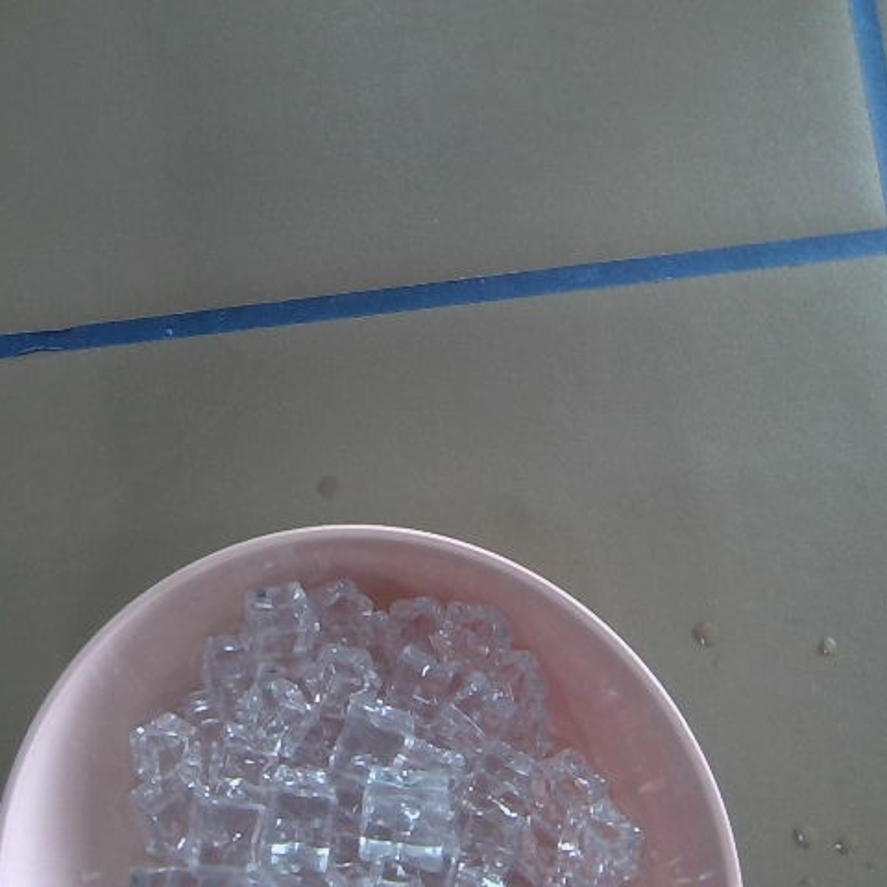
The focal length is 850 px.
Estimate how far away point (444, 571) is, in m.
0.257
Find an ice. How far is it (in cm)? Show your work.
Location: (407, 814)
Edge pixels: (363, 815), (453, 823)
Size in the image = sqrt((453 - 363)^2 + (823 - 815)^2) = 90 px
Real size: about 3.0 cm
Depth = focal length * real size / size in the image = 850 * 3.0 / 90 = 28.3 cm
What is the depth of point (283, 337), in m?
0.348
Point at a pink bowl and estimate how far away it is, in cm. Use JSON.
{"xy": [67, 821], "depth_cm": 26.6}
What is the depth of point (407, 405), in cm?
34.1
